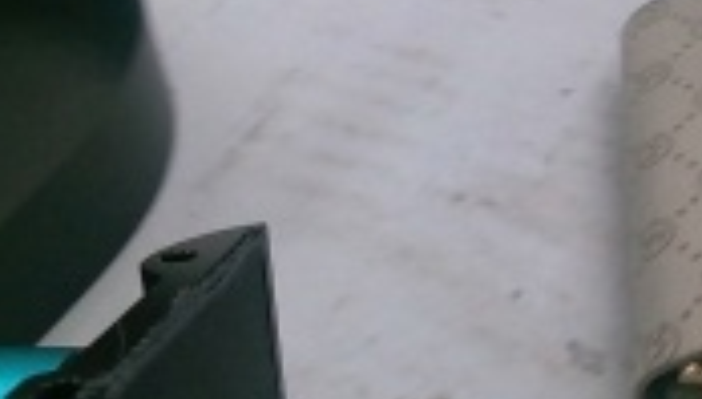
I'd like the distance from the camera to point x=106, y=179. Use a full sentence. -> The distance from the camera to point x=106, y=179 is 193 millimeters.
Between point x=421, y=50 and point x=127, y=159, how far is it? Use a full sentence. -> Going straight from point x=127, y=159 to point x=421, y=50 covers 88 millimeters.
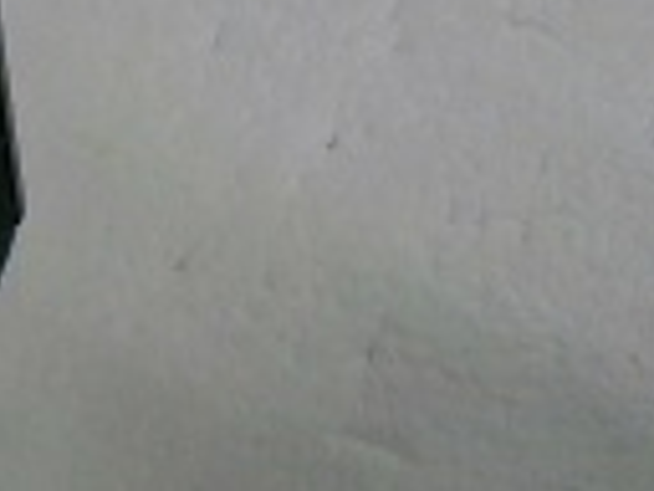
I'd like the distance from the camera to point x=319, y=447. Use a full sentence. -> The distance from the camera to point x=319, y=447 is 135 millimeters.
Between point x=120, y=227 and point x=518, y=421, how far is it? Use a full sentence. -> Going straight from point x=518, y=421 to point x=120, y=227 covers 59 millimeters.
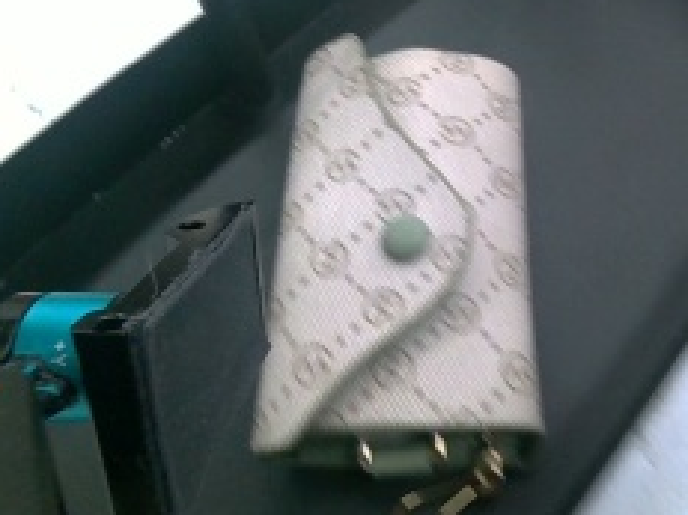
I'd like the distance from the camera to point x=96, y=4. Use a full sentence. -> The distance from the camera to point x=96, y=4 is 250 millimeters.
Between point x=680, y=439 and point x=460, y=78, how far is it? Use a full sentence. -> Going straight from point x=460, y=78 to point x=680, y=439 covers 105 millimeters.
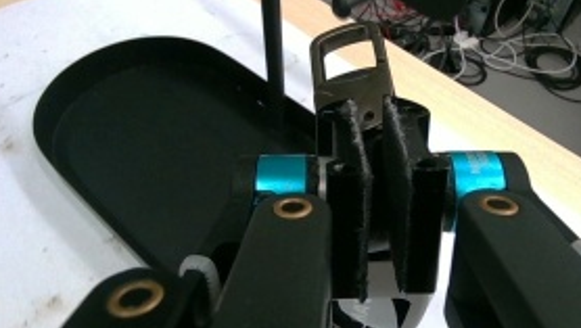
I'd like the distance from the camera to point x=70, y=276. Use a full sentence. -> The distance from the camera to point x=70, y=276 is 298 millimeters.
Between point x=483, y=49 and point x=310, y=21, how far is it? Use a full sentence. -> Going straight from point x=310, y=21 to point x=483, y=49 covers 1182 millimeters.
